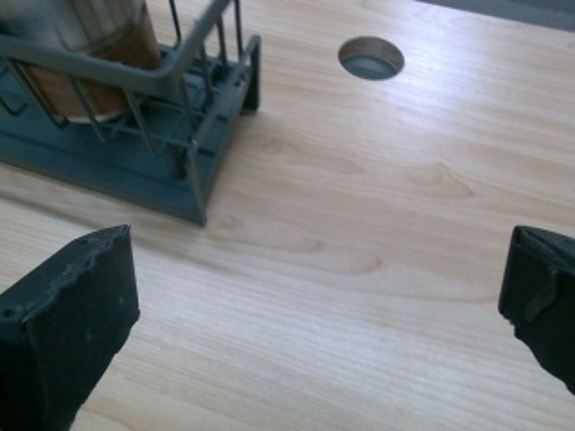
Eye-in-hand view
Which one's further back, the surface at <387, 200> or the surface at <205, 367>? The surface at <387, 200> is deeper.
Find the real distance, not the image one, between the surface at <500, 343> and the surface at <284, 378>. I get 4.3 inches.
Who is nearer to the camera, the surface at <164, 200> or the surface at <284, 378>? The closer one is the surface at <284, 378>.
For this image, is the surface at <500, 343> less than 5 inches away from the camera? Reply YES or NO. NO
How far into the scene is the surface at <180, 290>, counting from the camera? Roughly 7.9 inches from the viewpoint.
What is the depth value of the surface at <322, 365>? Roughly 7.3 inches.
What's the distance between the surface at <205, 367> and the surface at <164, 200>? My estimate is 3.5 inches.
